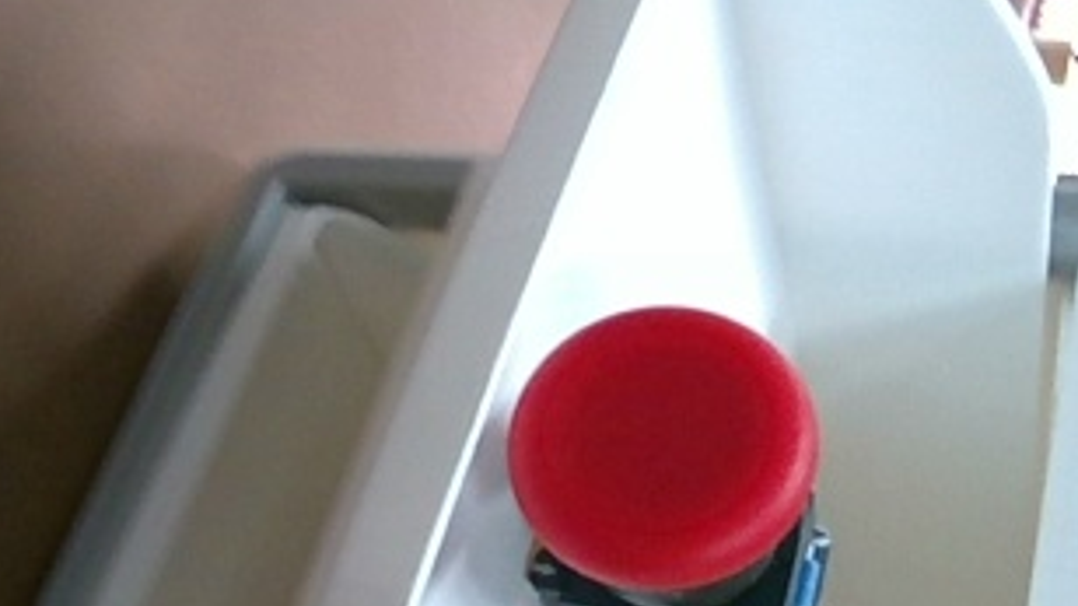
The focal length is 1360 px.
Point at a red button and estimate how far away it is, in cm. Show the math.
Pixel: (666, 429)
Edges: (509, 450), (817, 450)
Size in pixels = 817 - 509 = 308 px
Actual size ≈ 3.7 cm
Depth = focal length × actual size / size in pixels = 1360 × 3.7 / 308 = 16.3 cm
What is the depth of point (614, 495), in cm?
16.5
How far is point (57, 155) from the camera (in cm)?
31.5
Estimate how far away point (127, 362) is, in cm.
35.2
